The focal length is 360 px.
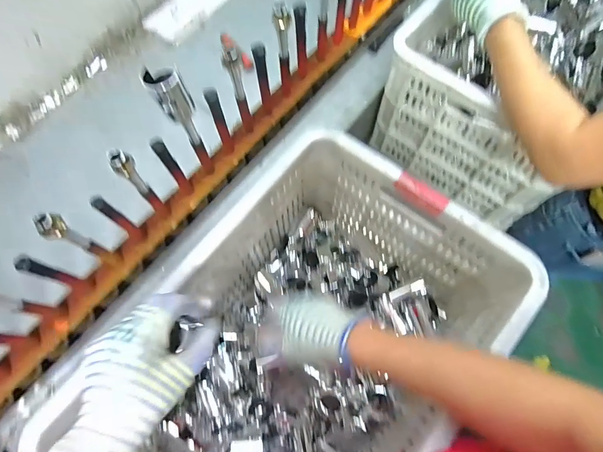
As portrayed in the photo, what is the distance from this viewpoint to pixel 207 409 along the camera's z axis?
1.889 ft

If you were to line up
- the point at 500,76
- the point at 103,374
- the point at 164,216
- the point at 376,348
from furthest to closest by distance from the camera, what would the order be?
the point at 164,216 > the point at 500,76 > the point at 376,348 > the point at 103,374

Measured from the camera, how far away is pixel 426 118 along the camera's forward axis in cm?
63.5

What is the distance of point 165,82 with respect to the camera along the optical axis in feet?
1.315

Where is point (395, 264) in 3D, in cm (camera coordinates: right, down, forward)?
(17.8, 7.4, 68.4)

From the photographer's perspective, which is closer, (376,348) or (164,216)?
(376,348)

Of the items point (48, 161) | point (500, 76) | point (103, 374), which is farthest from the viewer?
point (48, 161)

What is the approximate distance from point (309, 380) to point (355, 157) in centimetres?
39.3

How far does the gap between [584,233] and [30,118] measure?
1015mm

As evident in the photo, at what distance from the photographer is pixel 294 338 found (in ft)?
1.476

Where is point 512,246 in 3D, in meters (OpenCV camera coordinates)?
(0.255, 0.025, 0.436)

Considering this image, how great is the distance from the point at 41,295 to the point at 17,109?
0.366m

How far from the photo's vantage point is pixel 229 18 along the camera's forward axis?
2.439 ft

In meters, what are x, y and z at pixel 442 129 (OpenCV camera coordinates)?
(0.247, -0.170, 0.633)

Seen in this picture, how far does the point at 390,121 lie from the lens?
0.701m

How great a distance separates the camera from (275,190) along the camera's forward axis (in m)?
0.503

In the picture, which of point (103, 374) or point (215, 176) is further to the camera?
point (215, 176)

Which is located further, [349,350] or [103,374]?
[349,350]

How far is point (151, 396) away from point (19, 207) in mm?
488

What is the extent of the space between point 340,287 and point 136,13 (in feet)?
2.272

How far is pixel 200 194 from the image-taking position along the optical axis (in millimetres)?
591

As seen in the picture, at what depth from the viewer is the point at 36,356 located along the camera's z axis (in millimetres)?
522

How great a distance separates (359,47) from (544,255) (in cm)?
55.9
